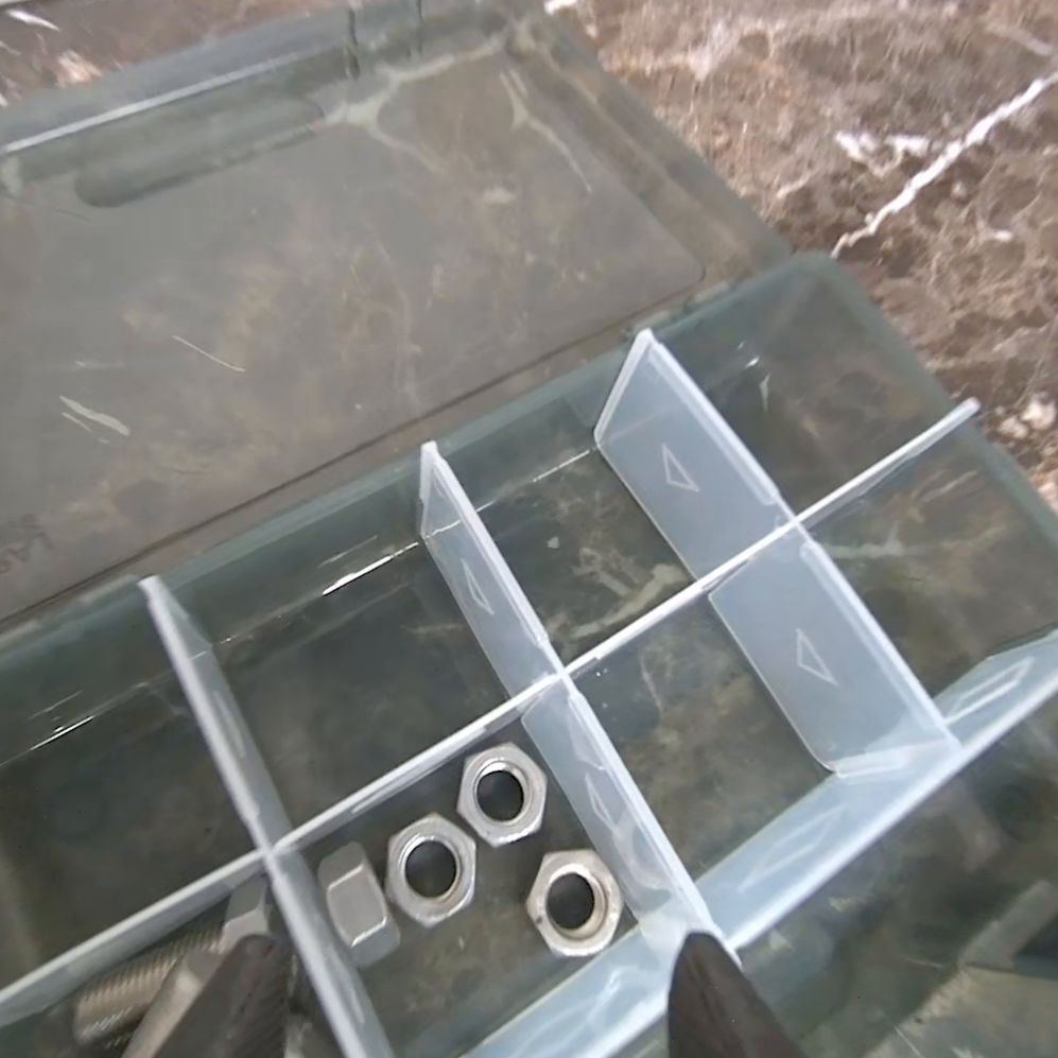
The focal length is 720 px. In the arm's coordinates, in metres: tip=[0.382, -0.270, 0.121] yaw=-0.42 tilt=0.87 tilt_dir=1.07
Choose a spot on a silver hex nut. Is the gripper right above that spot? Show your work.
Silver hex nut: at (572, 902)
Going straight down, the gripper lands at: (439, 932)
Offset right in the image: about 0.037 m
Offset up in the image: about 0.006 m
Image right, in the arm's axes = (cos(yaw), sin(yaw)) = (cos(-0.42), sin(-0.42)) = (0.913, -0.408)
Image up, in the arm's axes = (-sin(yaw), cos(yaw)) = (0.408, 0.913)
Move = offset right * image right + offset up * image up = 0.037 * (0.913, -0.408) + 0.006 * (0.408, 0.913) = (0.036, -0.010) m
New position = tip + move = (0.382, -0.270) + (0.036, -0.010) = (0.418, -0.280) m
Length of the move = sqrt(0.036^2 + (-0.010)^2) = 0.037 m
Lined up (within 0.02 m)? 0.037 >= 0.02, so no
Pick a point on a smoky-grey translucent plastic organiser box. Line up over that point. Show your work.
Smoky-grey translucent plastic organiser box: at (339, 433)
Going straight down, the gripper lands at: (439, 932)
Offset right in the image: about -0.037 m
Offset up in the image: about 0.144 m
Image right, in the arm's axes = (cos(yaw), sin(yaw)) = (cos(-0.42), sin(-0.42)) = (0.913, -0.408)
Image up, in the arm's axes = (-sin(yaw), cos(yaw)) = (0.408, 0.913)
Move = offset right * image right + offset up * image up = -0.037 * (0.913, -0.408) + 0.144 * (0.408, 0.913) = (0.025, 0.147) m
New position = tip + move = (0.382, -0.270) + (0.025, 0.147) = (0.407, -0.123) m
Length of the move = sqrt(0.025^2 + 0.147^2) = 0.149 m
Lined up before moving (within 0.02 m)? 0.149 >= 0.02, so no
